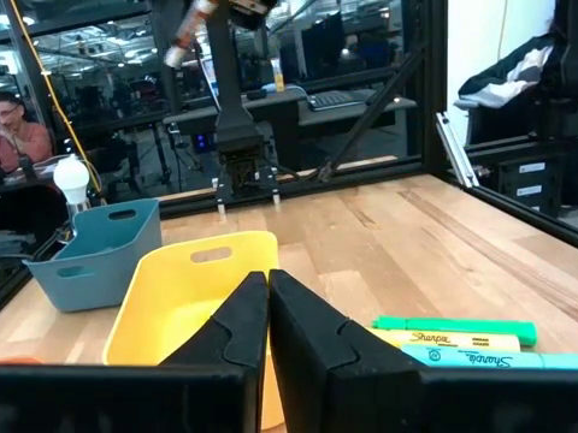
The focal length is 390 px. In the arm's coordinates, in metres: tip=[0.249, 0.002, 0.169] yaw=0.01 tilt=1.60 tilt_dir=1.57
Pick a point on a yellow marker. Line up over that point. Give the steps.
Yellow marker: at (487, 342)
Going straight down, the gripper lands: below the picture
Offset right in the picture ≈ 0.167 m
Offset up in the picture ≈ 0.162 m
Picture right, in the arm's axes = (cos(yaw), sin(yaw)) = (cos(0.01), sin(0.01)) = (1.000, 0.010)
Picture up, in the arm's axes = (-sin(yaw), cos(yaw)) = (-0.010, 1.000)
Move = offset right * picture right + offset up * picture up = 0.167 * (1.000, 0.010) + 0.162 * (-0.010, 1.000) = (0.165, 0.164) m
Target = tip + move = (0.249, 0.002) + (0.165, 0.164) = (0.414, 0.166) m
Distance to move = sqrt(0.165^2 + 0.164^2) = 0.233 m
Lined up to begin with (within 0.02 m)? 0.233 >= 0.02, so no
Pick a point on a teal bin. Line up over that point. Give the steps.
Teal bin: at (86, 277)
Going straight down, the gripper lands: below the picture
Offset right in the picture ≈ -0.207 m
Offset up in the picture ≈ 0.320 m
Picture right, in the arm's axes = (cos(yaw), sin(yaw)) = (cos(0.01), sin(0.01)) = (1.000, 0.010)
Picture up, in the arm's axes = (-sin(yaw), cos(yaw)) = (-0.010, 1.000)
Move = offset right * picture right + offset up * picture up = -0.207 * (1.000, 0.010) + 0.320 * (-0.010, 1.000) = (-0.210, 0.318) m
Target = tip + move = (0.249, 0.002) + (-0.210, 0.318) = (0.039, 0.320) m
Distance to move = sqrt((-0.210)^2 + 0.318^2) = 0.381 m
Lined up to begin with (within 0.02 m)? 0.381 >= 0.02, so no
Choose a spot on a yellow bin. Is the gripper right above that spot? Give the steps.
Yellow bin: at (182, 288)
Going straight down, the gripper lands: below the picture
Offset right in the picture ≈ -0.092 m
Offset up in the picture ≈ 0.298 m
Picture right, in the arm's axes = (cos(yaw), sin(yaw)) = (cos(0.01), sin(0.01)) = (1.000, 0.010)
Picture up, in the arm's axes = (-sin(yaw), cos(yaw)) = (-0.010, 1.000)
Move = offset right * picture right + offset up * picture up = -0.092 * (1.000, 0.010) + 0.298 * (-0.010, 1.000) = (-0.095, 0.297) m
Target = tip + move = (0.249, 0.002) + (-0.095, 0.297) = (0.154, 0.299) m
Distance to move = sqrt((-0.095)^2 + 0.297^2) = 0.312 m
Lined up (within 0.02 m)? 0.312 >= 0.02, so no
